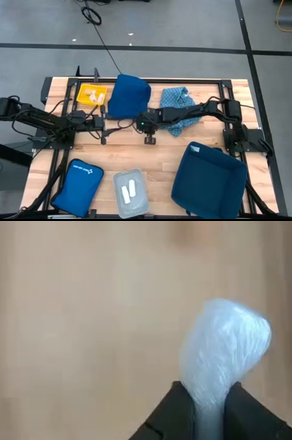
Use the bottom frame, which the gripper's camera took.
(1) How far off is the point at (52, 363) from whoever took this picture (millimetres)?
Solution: Approximately 144 mm.
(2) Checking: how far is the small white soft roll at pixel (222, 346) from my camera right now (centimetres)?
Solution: Approximately 10.7 cm.
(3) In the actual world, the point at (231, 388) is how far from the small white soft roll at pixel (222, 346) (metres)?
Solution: Approximately 0.015 m.
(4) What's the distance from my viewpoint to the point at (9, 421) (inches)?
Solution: Approximately 5.6 in.
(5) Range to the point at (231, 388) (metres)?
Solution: Approximately 0.098 m.
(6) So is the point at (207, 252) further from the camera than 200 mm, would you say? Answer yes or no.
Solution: No.
